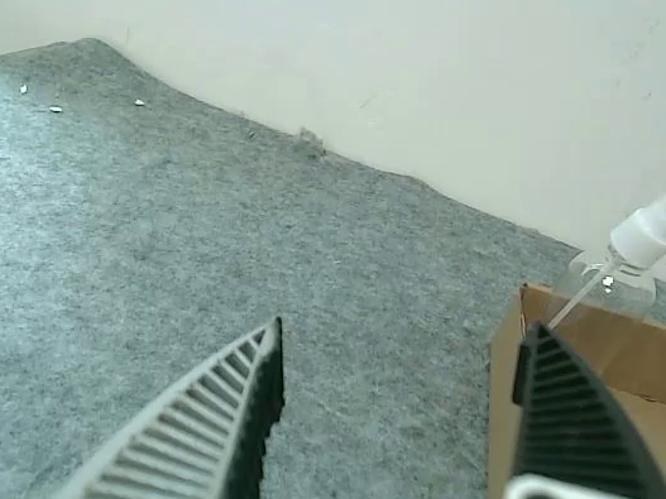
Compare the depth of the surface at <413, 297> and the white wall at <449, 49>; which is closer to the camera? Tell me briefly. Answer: The surface at <413, 297> is nearer.
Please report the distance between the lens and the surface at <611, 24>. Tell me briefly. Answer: Roughly 388 mm.
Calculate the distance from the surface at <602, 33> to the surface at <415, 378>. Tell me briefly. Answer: approx 274 mm
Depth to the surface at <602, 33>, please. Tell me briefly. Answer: Its depth is about 393 mm.
